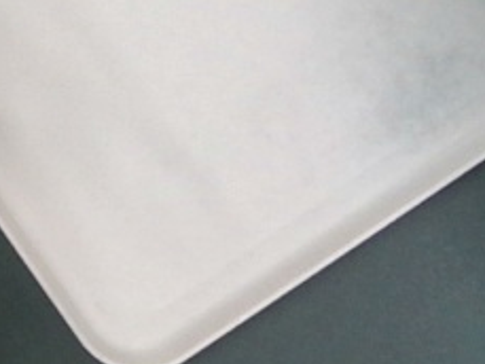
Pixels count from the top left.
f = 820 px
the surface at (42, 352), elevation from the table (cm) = 0.0
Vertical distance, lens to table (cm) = 38.5
